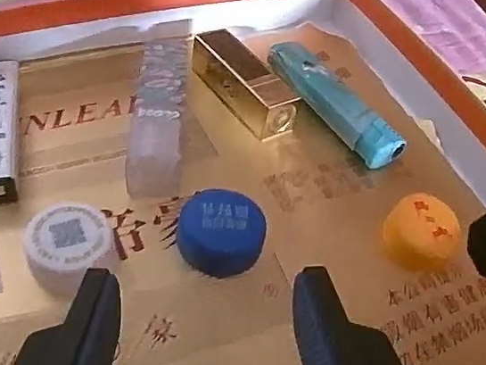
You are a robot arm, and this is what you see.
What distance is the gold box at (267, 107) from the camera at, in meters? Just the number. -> 0.220
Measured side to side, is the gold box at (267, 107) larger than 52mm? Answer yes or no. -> No
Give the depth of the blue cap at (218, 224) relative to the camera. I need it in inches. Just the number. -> 7.0
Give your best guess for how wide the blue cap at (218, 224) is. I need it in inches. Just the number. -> 1.1
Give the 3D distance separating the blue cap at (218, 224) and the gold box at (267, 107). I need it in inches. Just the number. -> 2.4
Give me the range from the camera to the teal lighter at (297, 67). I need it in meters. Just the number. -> 0.253
